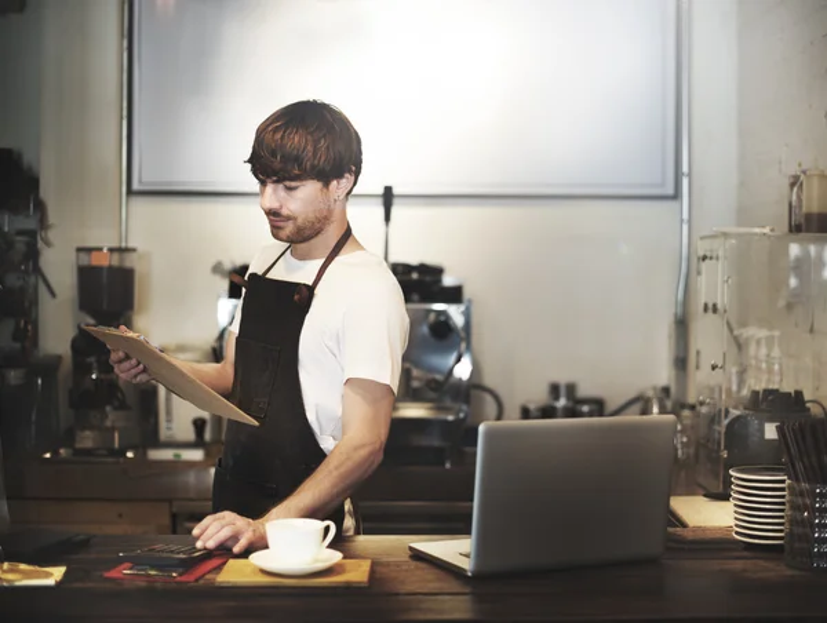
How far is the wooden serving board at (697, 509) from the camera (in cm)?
315.2
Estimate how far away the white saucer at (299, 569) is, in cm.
192.9
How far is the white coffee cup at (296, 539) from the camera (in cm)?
192.4
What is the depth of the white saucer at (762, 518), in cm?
222.7
